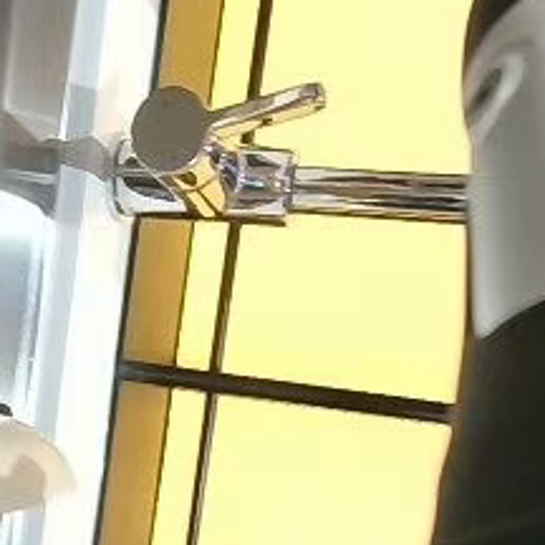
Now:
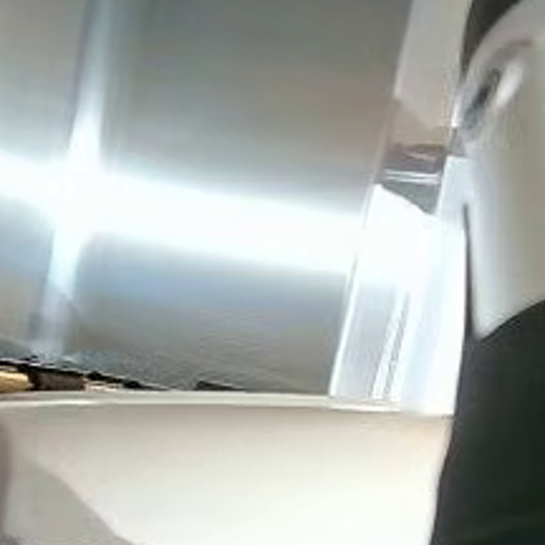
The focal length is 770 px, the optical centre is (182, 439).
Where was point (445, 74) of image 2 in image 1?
[52, 87]
